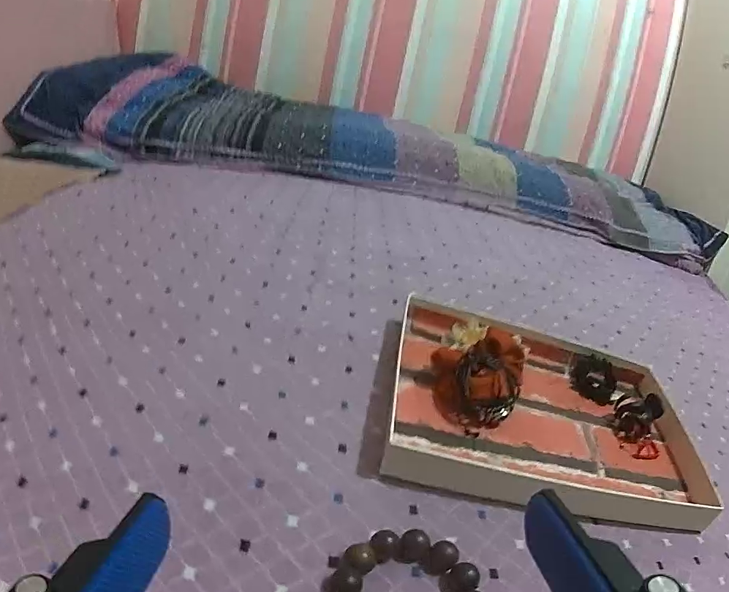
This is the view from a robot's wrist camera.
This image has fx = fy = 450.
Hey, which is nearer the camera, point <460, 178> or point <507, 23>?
Point <460, 178>
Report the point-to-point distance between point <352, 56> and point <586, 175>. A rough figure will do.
Approx. 93cm
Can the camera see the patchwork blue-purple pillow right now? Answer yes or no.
Yes
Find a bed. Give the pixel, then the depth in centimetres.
<123, 359>, 36cm
